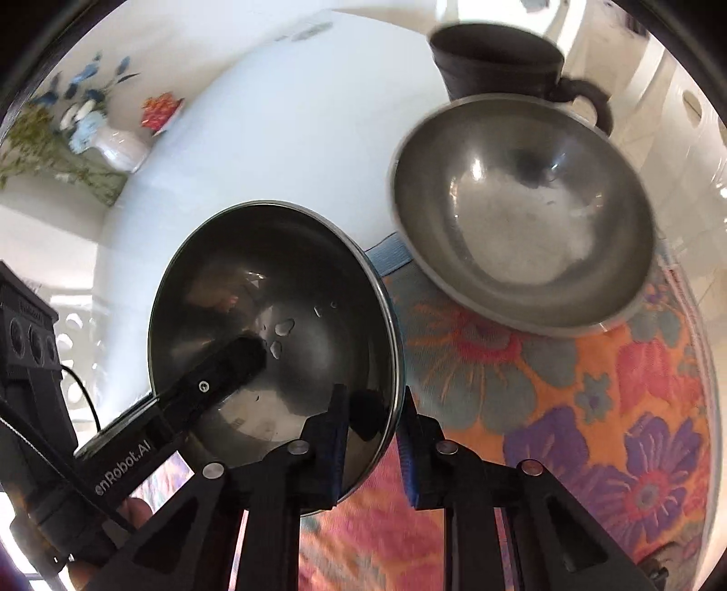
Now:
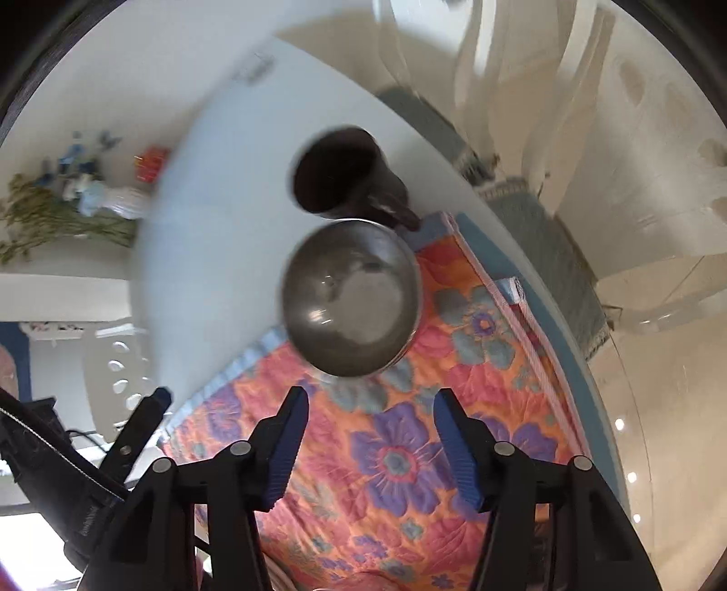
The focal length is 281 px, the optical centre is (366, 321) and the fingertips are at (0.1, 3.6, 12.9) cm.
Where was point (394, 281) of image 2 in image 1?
[574, 213]
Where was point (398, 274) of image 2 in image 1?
[588, 204]
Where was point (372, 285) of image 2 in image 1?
[538, 199]
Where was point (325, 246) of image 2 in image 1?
[485, 114]
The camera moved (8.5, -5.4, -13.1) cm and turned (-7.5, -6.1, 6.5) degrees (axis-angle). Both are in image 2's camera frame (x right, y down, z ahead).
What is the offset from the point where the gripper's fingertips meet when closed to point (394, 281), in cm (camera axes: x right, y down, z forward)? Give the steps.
Match in image 1: (574, 213)
Lens distortion: too large to triangulate
Estimated depth ≈ 20.9 cm
Right of the camera = (x − centre x) × depth ÷ focal length = (394 − 366) × 20.9 ÷ 281 = 2.1 cm
Down from the camera = (y − centre y) × depth ÷ focal length = (281 − 321) × 20.9 ÷ 281 = -3.0 cm
Offset = (right, down, depth) − fingertips = (2.1, -3.0, 20.9) − (0.1, 3.6, 12.9) = (2.0, -6.6, 8.0) cm
Between the fingers? no
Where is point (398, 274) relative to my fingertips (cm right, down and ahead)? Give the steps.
Match in image 1: (588, 204)
Lens distortion: too large to triangulate
Estimated depth ≈ 19.9 cm
Right of the camera = (x − centre x) × depth ÷ focal length = (398 − 366) × 19.9 ÷ 281 = 2.3 cm
Down from the camera = (y − centre y) × depth ÷ focal length = (274 − 321) × 19.9 ÷ 281 = -3.3 cm
Offset = (right, down, depth) − fingertips = (2.3, -3.3, 19.9) − (0.1, 3.6, 12.9) = (2.2, -6.9, 7.0) cm
Between the fingers? no
